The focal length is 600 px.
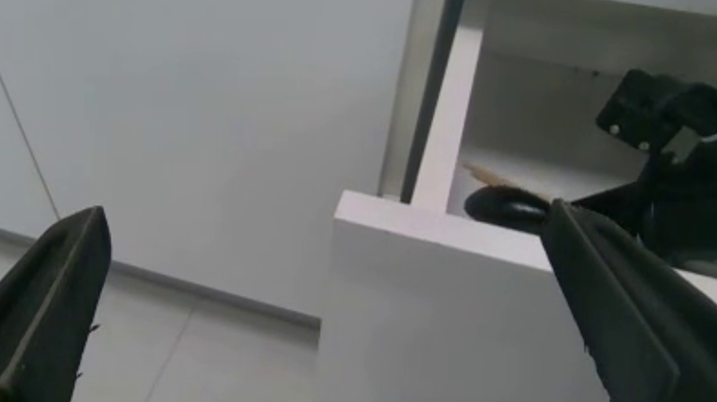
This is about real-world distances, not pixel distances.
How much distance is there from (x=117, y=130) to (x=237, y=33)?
176mm

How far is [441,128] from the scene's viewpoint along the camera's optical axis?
1.138 ft

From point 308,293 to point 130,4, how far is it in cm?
34.6

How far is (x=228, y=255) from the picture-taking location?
0.643m

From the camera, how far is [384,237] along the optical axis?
249 mm

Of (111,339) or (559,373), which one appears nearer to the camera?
(559,373)

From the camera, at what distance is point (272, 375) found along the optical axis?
0.742 metres

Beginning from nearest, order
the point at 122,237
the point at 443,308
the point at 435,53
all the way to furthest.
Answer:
the point at 443,308, the point at 435,53, the point at 122,237

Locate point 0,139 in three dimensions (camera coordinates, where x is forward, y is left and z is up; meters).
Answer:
(0.591, 0.376, 0.067)

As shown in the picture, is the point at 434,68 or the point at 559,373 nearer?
the point at 559,373

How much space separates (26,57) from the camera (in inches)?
19.99

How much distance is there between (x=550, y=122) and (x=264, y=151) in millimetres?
258

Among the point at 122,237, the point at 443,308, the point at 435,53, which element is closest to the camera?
the point at 443,308

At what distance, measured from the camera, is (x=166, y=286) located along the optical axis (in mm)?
810

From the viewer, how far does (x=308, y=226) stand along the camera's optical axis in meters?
0.582

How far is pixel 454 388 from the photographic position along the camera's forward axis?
0.315 meters

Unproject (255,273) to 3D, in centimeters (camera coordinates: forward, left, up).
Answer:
(65.4, 11.6, -8.1)

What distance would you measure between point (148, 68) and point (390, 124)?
0.207 meters

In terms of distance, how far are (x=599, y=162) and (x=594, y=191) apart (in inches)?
1.45

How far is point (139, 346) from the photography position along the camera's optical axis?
74.7 cm

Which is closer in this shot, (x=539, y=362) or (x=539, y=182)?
(x=539, y=362)

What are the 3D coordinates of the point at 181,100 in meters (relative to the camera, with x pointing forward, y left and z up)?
(0.509, 0.154, 0.087)

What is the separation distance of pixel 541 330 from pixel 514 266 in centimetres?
4.2
